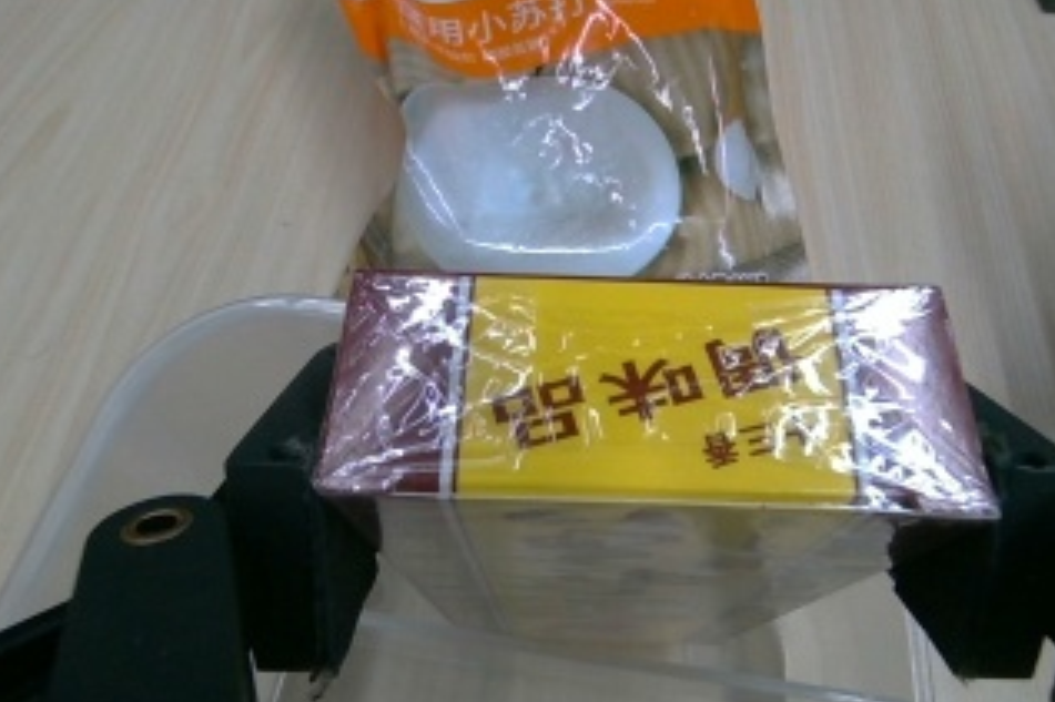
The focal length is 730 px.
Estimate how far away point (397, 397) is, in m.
0.068
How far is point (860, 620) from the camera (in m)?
0.188
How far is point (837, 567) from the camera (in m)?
0.081
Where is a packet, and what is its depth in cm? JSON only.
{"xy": [643, 457], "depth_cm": 6.6}
